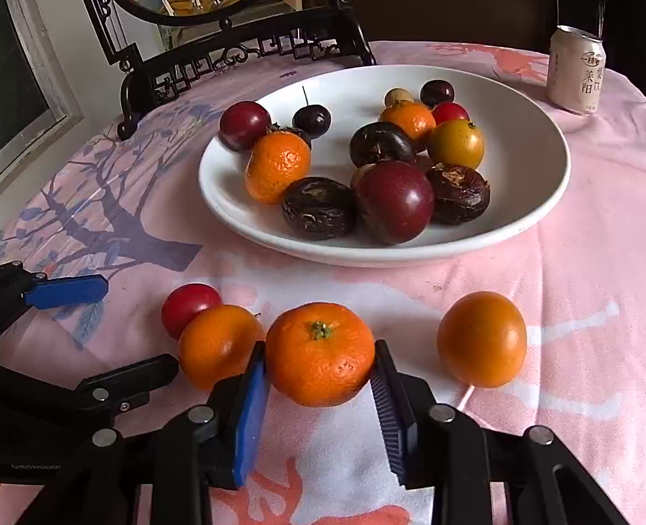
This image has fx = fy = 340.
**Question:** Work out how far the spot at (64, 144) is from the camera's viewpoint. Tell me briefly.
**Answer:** The spot at (64, 144) sits about 94.9 cm away.

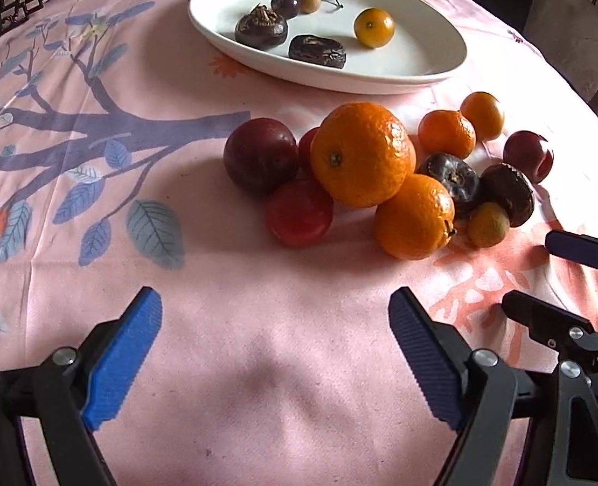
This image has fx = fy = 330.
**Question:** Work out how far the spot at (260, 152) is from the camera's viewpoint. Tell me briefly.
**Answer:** The spot at (260, 152) sits about 14.6 cm away.

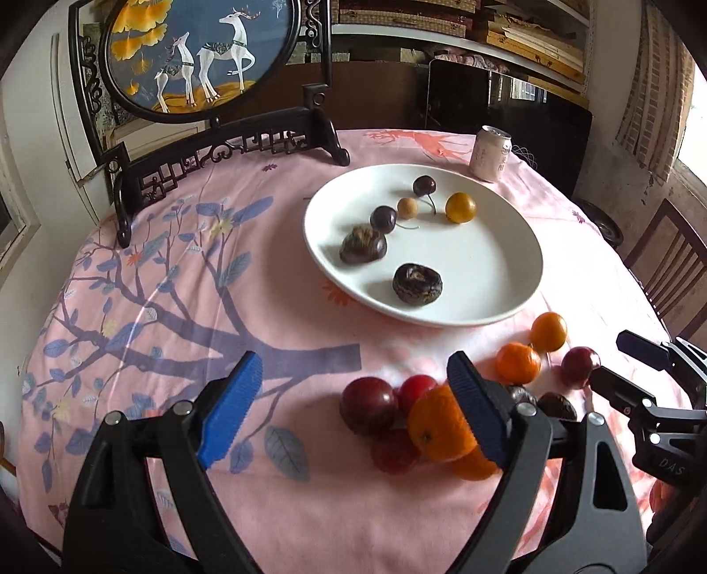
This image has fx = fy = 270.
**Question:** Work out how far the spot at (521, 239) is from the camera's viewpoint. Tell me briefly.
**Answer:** The spot at (521, 239) sits about 27.0 cm away.

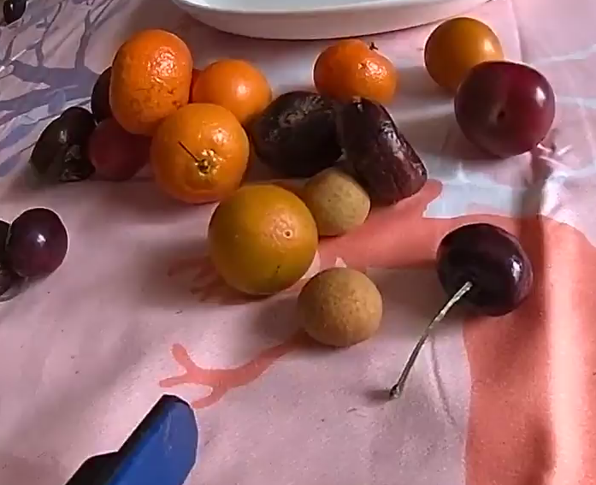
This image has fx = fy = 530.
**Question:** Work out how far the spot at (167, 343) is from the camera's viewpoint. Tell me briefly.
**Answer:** The spot at (167, 343) sits about 17.8 cm away.

